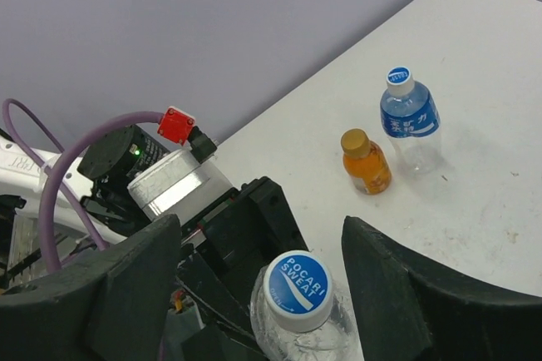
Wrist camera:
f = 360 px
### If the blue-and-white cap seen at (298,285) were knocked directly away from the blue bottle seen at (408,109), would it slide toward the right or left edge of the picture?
left

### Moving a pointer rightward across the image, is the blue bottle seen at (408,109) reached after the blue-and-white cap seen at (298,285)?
yes

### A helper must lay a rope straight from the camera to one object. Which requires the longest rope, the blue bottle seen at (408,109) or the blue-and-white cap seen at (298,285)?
the blue bottle

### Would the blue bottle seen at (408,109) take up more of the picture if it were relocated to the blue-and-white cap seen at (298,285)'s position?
yes

